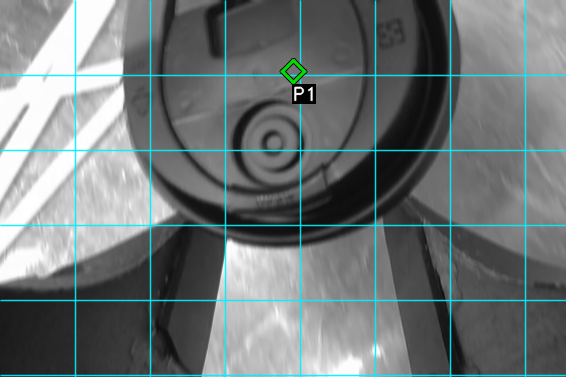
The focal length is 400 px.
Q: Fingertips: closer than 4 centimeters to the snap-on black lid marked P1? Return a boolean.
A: false
